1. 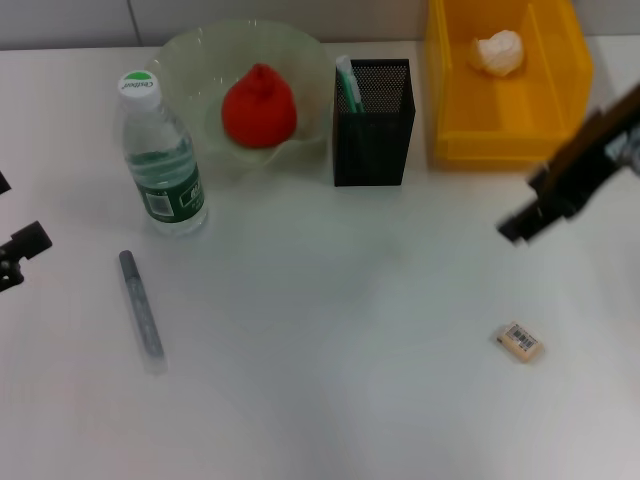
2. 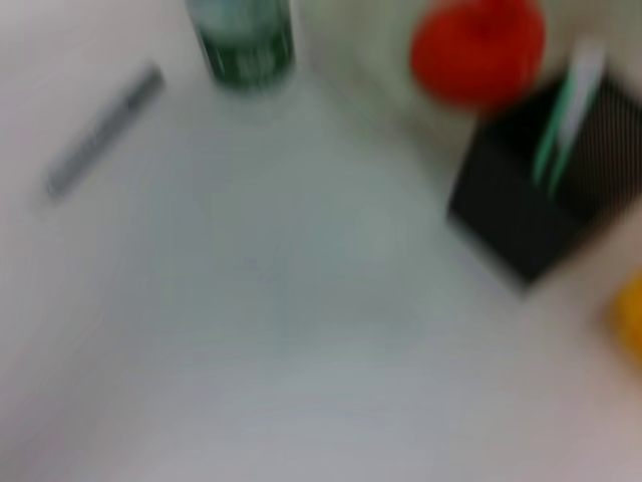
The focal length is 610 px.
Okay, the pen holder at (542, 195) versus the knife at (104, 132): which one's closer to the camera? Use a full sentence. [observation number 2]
Of the pen holder at (542, 195) and the knife at (104, 132), the shallower in depth is the pen holder.

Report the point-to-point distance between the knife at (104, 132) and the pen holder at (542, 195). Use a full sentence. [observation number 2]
Measured in 3D, the distance from the knife at (104, 132) to the pen holder at (542, 195) is 27 centimetres.

